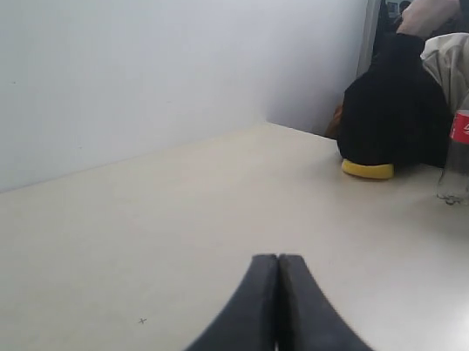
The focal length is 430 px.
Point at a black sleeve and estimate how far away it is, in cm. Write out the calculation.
Location: (396, 120)
Endpoints: (389, 163), (410, 35)
Apparent size = √((410 − 389)² + (163 − 35)²) = 130 px
True size ≈ 23.3 cm
Depth = focal length × true size ÷ apparent size = 430 × 23.3 ÷ 130 = 77.1 cm
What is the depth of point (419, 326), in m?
0.447
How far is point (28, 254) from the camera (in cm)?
51.9
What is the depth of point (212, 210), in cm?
65.8
